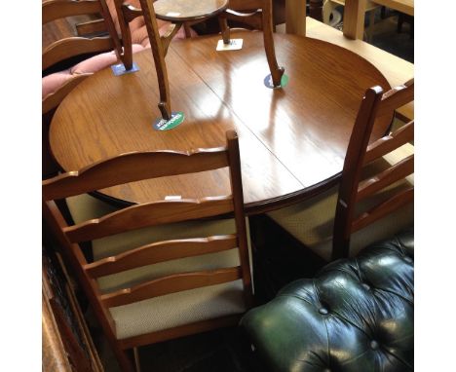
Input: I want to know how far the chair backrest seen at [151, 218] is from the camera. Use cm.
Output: ~133.2 centimetres
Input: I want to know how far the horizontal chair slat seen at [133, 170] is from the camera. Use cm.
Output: ~126.2 centimetres
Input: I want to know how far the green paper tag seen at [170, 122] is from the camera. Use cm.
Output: ~174.6 centimetres
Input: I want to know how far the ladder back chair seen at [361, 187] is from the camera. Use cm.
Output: ~150.8 centimetres
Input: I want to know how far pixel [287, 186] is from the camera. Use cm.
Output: ~148.9 centimetres
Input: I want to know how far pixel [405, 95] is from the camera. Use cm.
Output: ~136.3 centimetres
